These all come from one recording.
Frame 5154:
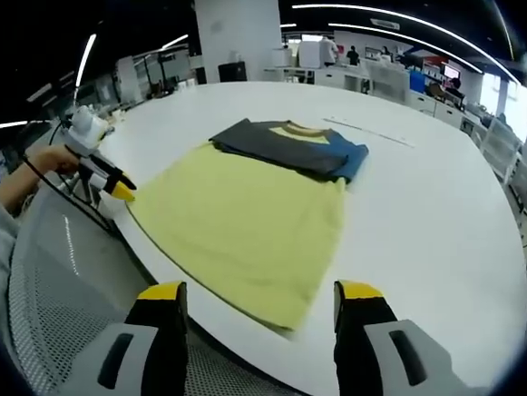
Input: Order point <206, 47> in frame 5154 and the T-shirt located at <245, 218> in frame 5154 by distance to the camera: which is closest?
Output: The T-shirt located at <245, 218> in frame 5154
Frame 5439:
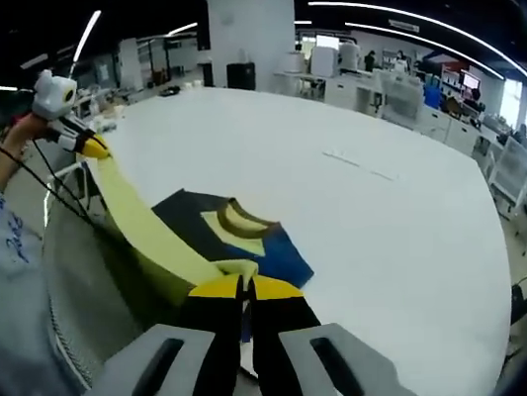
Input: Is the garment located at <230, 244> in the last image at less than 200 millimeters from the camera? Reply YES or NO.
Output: NO
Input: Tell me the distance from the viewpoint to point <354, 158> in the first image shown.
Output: 334 millimeters
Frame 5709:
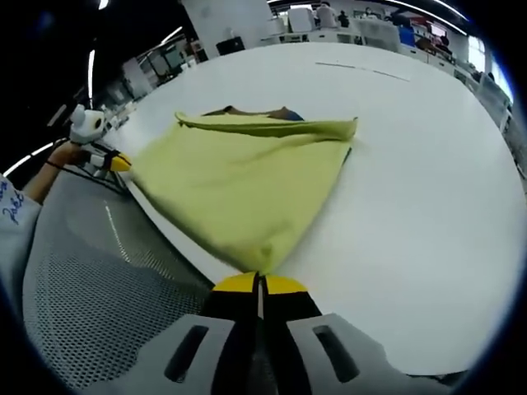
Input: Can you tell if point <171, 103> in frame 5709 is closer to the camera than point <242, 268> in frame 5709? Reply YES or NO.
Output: NO
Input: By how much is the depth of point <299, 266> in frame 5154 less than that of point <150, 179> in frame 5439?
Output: 319 millimeters
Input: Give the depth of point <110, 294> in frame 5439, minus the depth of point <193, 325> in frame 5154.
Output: 100 millimeters
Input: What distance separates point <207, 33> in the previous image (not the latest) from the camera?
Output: 2600 millimeters
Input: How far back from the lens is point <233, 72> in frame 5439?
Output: 2502 millimeters
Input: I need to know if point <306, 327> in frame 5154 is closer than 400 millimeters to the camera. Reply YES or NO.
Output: YES
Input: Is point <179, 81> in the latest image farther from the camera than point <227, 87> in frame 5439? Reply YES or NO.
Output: NO
